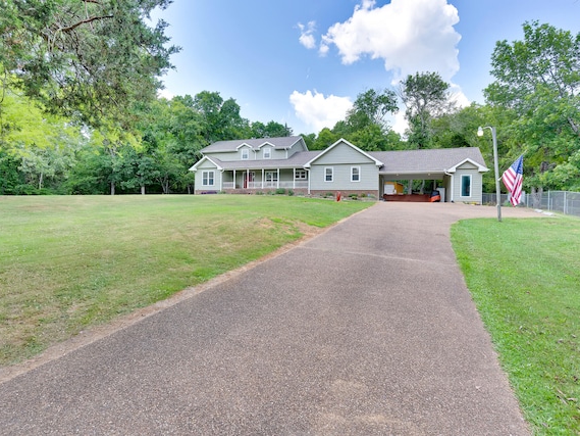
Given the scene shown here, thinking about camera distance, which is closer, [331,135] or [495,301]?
[495,301]

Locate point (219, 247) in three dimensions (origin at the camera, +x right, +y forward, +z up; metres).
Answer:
(-1.85, 8.03, -0.78)

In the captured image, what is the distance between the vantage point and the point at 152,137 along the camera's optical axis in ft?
128

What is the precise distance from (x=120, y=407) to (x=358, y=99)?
59.8 meters

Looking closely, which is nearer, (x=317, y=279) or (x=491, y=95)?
(x=317, y=279)

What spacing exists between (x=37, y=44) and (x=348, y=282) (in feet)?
23.0

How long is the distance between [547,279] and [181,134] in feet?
146

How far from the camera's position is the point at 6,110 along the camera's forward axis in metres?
12.1

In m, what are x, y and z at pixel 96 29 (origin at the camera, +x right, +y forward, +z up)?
(-3.44, 5.41, 3.35)

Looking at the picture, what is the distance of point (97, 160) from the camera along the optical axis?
1507 inches

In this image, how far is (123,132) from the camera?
7512 millimetres

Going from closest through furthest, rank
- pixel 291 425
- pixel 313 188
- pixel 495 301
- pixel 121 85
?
1. pixel 291 425
2. pixel 495 301
3. pixel 121 85
4. pixel 313 188

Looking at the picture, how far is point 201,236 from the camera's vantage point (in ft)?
29.1

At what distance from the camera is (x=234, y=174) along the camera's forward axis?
33.0 m

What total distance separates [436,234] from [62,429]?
444 inches

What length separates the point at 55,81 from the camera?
218 inches

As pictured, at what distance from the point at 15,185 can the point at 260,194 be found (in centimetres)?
3162

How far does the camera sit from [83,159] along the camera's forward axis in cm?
4038

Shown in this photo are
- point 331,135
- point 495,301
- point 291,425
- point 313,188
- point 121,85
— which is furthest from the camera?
point 331,135

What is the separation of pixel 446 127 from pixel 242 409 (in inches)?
2059

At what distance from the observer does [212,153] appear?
120 feet

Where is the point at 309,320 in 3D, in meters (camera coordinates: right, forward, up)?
(0.26, 4.16, -1.39)

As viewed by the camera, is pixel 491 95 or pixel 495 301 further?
pixel 491 95
